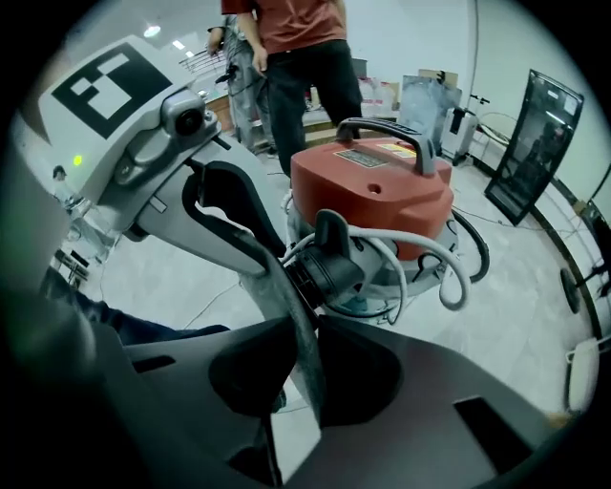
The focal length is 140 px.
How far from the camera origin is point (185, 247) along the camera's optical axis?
0.257 feet

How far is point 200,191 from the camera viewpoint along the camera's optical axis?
4.21 inches

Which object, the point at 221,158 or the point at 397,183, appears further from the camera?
the point at 397,183

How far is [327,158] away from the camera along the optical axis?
0.520 ft

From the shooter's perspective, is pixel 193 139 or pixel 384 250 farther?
pixel 384 250

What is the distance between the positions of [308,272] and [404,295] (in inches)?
4.50

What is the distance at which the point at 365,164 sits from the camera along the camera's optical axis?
0.144m

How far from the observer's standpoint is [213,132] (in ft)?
0.272

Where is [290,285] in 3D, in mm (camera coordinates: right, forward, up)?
(-16, 117, -33)

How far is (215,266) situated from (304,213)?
2.239 ft

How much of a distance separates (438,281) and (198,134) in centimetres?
31.9

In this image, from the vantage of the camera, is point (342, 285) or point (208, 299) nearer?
point (342, 285)

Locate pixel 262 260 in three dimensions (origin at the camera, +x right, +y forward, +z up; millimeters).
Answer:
(-39, 116, -12)

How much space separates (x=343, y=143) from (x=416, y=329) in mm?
576

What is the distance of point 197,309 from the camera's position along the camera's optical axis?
0.525 meters

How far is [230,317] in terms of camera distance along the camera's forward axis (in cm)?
50.0

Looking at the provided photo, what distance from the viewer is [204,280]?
611mm

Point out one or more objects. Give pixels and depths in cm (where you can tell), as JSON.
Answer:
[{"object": "white hose", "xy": [441, 247]}, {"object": "dust bag", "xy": [271, 278], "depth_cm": 12.0}, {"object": "black inlet", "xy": [324, 267], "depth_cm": 12.4}]
